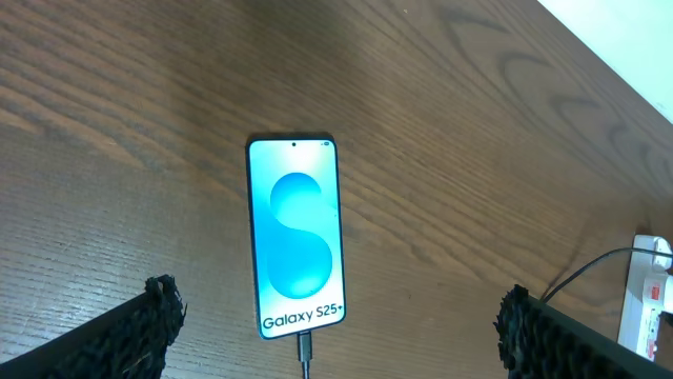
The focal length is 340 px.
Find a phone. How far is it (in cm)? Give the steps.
Location: (292, 170)
Edge pixels: (290, 135), (301, 330)
Apparent size = √((301 − 290)² + (330 − 135)²) = 195 px
Real size ≈ 15.8 cm
Distance from the camera = focal length × real size / apparent size = 340 × 15.8 / 195 = 27.5 cm
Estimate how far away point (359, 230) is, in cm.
31.0
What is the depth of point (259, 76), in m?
0.271
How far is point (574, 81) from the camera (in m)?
0.452
